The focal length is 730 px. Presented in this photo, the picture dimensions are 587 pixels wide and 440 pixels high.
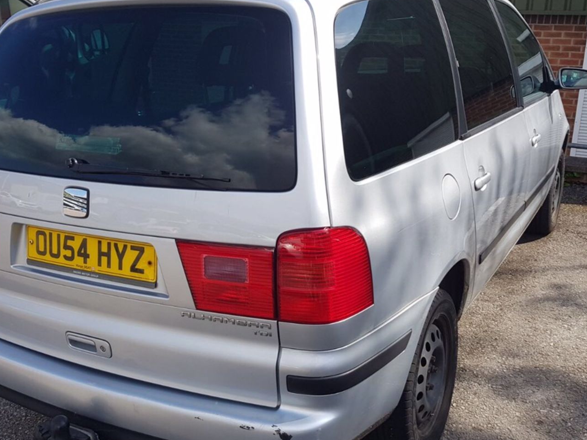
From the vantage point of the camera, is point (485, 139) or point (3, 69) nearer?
point (3, 69)

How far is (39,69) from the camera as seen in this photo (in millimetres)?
2563

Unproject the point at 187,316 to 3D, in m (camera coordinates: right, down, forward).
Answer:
(-0.32, 0.29, 2.18)

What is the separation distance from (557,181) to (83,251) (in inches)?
174

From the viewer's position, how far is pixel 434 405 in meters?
3.01

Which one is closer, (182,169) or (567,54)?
(182,169)

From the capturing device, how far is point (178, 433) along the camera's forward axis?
87.7 inches

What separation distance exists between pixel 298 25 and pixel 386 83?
1.54ft

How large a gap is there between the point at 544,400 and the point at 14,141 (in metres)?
2.59

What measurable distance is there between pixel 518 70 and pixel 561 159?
180 centimetres

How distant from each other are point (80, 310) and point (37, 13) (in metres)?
1.13

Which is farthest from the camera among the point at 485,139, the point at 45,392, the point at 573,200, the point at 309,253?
the point at 573,200

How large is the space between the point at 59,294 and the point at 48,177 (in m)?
0.39

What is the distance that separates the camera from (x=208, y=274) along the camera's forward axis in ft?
6.99

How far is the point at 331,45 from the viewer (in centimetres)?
227

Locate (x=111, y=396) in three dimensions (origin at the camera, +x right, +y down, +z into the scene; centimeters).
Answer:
(-58, 57, 230)

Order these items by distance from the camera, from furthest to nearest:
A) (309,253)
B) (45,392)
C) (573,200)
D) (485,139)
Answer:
(573,200)
(485,139)
(45,392)
(309,253)

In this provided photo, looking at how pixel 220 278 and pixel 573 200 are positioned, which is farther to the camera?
pixel 573 200

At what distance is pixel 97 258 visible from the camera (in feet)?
7.54

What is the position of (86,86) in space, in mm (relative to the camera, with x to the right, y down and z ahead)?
(-694, -447, 2433)

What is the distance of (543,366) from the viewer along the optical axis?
12.3 feet

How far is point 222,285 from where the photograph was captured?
2.12 metres

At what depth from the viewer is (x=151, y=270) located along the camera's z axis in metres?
2.21
